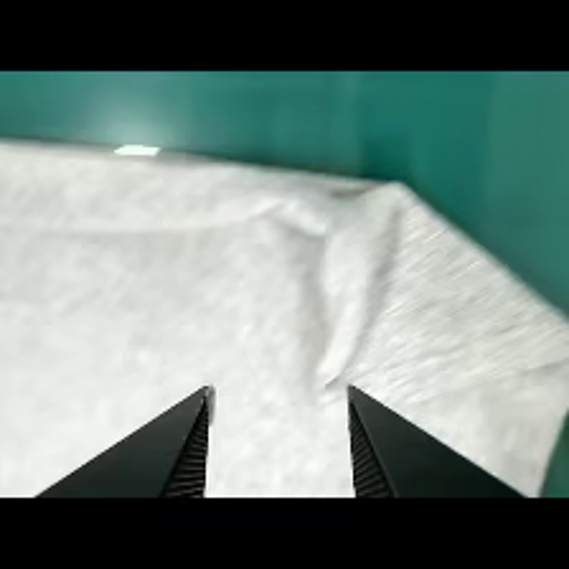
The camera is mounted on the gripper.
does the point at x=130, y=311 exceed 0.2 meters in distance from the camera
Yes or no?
yes

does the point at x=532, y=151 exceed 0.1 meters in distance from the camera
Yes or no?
yes

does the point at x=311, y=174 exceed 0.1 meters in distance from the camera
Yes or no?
yes

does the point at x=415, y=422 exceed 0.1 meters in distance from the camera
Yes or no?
yes

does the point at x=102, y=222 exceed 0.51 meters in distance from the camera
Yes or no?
no

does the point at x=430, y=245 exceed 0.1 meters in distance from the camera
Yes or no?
yes

